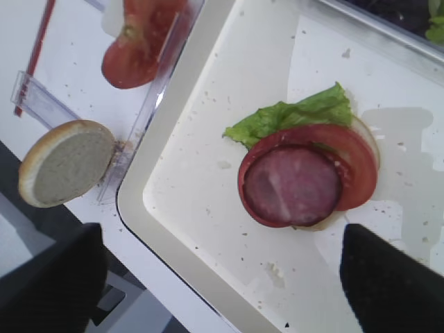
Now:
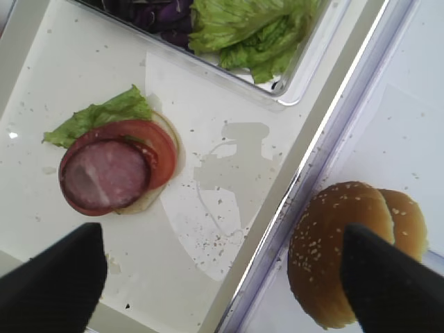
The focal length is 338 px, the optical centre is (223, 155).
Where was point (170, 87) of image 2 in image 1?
[378, 84]
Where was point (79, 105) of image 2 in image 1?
[264, 99]
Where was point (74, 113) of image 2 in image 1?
[259, 109]
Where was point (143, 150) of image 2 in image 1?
[336, 163]
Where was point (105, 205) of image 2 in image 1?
[285, 219]
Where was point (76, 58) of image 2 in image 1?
[267, 46]
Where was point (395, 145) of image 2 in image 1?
out of view
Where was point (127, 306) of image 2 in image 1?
[287, 325]
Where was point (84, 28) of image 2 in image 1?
[281, 10]
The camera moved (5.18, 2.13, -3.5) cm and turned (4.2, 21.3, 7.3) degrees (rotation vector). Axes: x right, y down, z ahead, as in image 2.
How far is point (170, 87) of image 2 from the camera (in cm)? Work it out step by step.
Same point in image 1: (378, 84)
Lens distortion: small
With the camera's turn undone = (378, 84) rotated by (-4.2, -21.3, -7.3) degrees = (234, 105)
Disparity in x = 234 − 170 = 64 px
Pixels from centre = 234 − 223 = 11 px
Depth = (focal length × move right − pixels from centre × move ahead) / disparity = (338 × 5.18 − 11 × (-3.5)) / 64 = (1750.84 − (-38.5)) / 64 = 1789.34 / 64 = 28.0 cm
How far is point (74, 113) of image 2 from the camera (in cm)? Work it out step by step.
Same point in image 1: (259, 109)
Lens distortion: small
With the camera's turn undone = (259, 109) rotated by (-4.2, -21.3, -7.3) degrees = (127, 137)
Disparity in x = 127 − 74 = 53 px
Pixels from centre = 127 − 223 = -96 px
Depth = (focal length × move right − pixels from centre × move ahead) / disparity = (338 × 5.18 − (-96) × (-3.5)) / 53 = (1750.84 − 336) / 53 = 1414.84 / 53 = 26.7 cm
